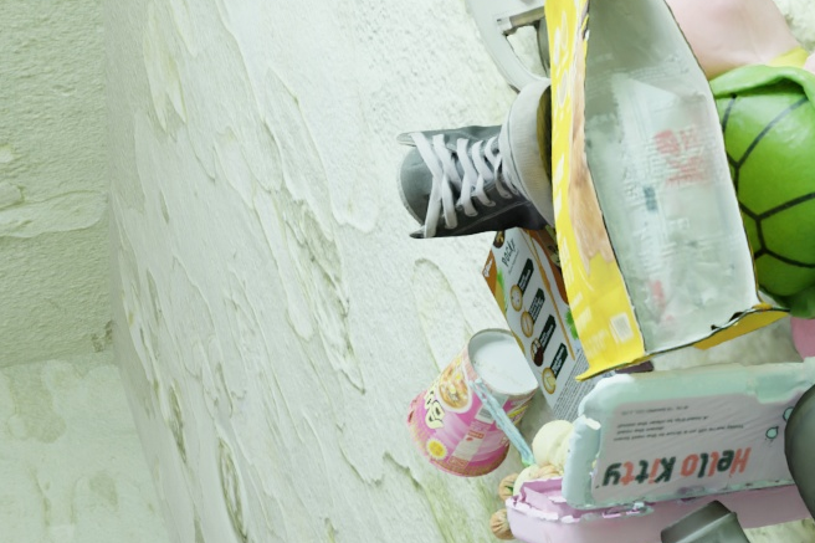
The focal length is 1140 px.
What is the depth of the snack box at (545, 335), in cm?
88.3
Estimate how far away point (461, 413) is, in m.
0.926
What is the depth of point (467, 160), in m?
0.715
